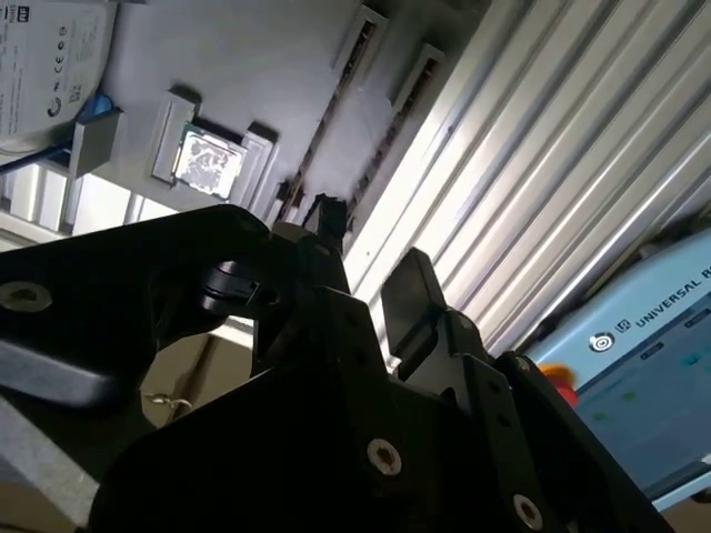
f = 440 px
| camera-to-point at <438, 358> distance | 0.108 metres. |
| closest to lens, the point at <221, 83> or the point at <643, 224> | The point at <221, 83>. |
| the point at <474, 214> range from camera | 0.292 metres. |
| range to the point at <662, 365> | 0.319 metres. |
| farther of the point at <317, 116> and the point at <600, 404> | The point at <600, 404>. |
